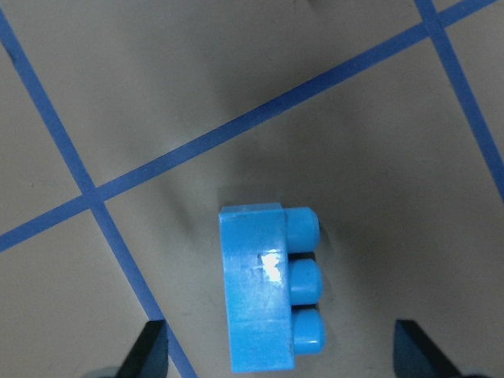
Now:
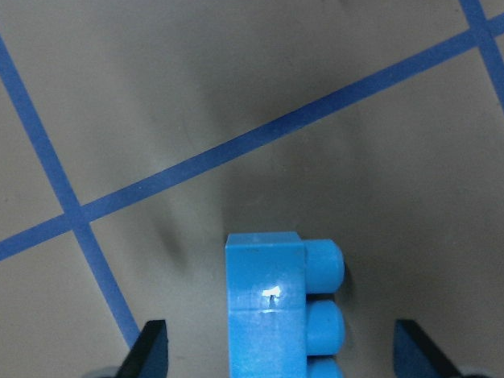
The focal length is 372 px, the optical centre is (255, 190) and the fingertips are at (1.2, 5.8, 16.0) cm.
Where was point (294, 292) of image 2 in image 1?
[277, 251]
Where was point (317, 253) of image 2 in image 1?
[296, 218]
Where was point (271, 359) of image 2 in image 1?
[261, 307]
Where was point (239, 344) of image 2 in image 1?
[234, 296]
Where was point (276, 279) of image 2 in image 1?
[262, 240]
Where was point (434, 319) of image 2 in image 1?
[403, 273]
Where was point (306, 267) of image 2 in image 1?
[287, 230]
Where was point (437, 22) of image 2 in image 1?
[394, 16]
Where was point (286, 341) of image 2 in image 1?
[272, 292]
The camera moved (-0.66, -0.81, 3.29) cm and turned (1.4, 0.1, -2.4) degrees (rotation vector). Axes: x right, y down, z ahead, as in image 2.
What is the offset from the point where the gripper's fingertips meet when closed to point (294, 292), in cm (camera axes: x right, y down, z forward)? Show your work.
Same point in image 1: (277, 251)
Lens distortion: small
Corrected for the turn = (277, 251) rotated by (-1.4, -0.1, 2.4) degrees = (274, 261)
Disparity in y = 261 - 292 = -31 px
Pixels from centre = 261 - 190 = 71 px
Depth = (focal length * move down - pixels from centre * move ahead) / disparity = (372 * (-0.81) - 71 * 3.29) / (-31) = (-301.32 - 233.59) / (-31) = -534.91 / (-31) = 17.3 cm
Right of the camera = (x - centre x) * depth / focal length = (294 - 255) * 17.3 / 372 = 1.8 cm
Down from the camera = (y - centre y) * depth / focal length = (292 - 190) * 17.3 / 372 = 4.7 cm
Offset = (right, down, depth) - fingertips = (1.8, 4.7, 17.3) - (1.2, 5.8, 16.0) = (0.6, -1.1, 1.3) cm
Would the fingertips close on that exact spot? maybe
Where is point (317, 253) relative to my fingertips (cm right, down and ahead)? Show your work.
Same point in image 1: (296, 218)
Lens distortion: small
Corrected for the turn = (296, 218) rotated by (-1.4, -0.1, 2.4) degrees = (294, 229)
Disparity in y = 229 - 253 = -24 px
Pixels from centre = 229 - 190 = 39 px
Depth = (focal length * move down - pixels from centre * move ahead) / disparity = (372 * (-0.81) - 39 * 3.29) / (-24) = (-301.32 - 128.31) / (-24) = -429.63 / (-24) = 17.9 cm
Right of the camera = (x - centre x) * depth / focal length = (317 - 255) * 17.9 / 372 = 3.0 cm
Down from the camera = (y - centre y) * depth / focal length = (253 - 190) * 17.9 / 372 = 3.0 cm
Offset = (right, down, depth) - fingertips = (3.0, 3.0, 17.9) - (1.2, 5.8, 16.0) = (1.8, -2.8, 1.9) cm
Would the fingertips close on that exact spot? no
